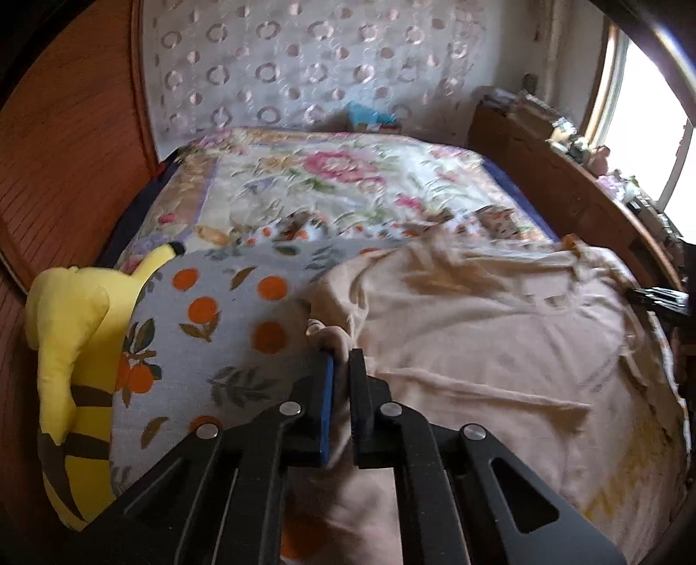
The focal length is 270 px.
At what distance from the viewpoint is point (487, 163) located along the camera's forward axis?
1.082 m

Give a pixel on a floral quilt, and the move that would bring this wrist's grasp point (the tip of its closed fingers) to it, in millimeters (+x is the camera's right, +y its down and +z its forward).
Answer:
(330,173), offset (-32, -396, 625)

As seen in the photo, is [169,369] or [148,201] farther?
[148,201]

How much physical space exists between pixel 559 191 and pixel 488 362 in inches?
61.54

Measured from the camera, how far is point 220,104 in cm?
122.9

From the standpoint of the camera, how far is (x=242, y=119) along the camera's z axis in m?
1.349

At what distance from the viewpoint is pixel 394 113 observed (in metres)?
1.476

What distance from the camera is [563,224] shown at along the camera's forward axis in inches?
42.17

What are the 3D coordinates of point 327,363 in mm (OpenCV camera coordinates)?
(-5, 27, 102)

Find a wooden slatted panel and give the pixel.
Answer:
[65,152]

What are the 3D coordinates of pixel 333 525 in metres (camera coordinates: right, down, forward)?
(-0.003, 0.096, 0.081)

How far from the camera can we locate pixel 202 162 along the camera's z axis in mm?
713

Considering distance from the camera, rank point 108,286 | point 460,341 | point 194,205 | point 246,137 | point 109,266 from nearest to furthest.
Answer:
1. point 460,341
2. point 108,286
3. point 109,266
4. point 194,205
5. point 246,137

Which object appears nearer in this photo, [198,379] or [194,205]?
[198,379]

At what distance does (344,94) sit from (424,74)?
0.560 m

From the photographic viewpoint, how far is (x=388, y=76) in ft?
4.207

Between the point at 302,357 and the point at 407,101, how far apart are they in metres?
1.879

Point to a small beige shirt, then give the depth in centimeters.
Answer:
(500, 330), 15.7 centimeters

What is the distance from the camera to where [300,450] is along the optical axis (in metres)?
0.063

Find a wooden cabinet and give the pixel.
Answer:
[565,191]

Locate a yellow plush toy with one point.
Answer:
(73, 347)

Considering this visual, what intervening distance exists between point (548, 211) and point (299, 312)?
163.6cm
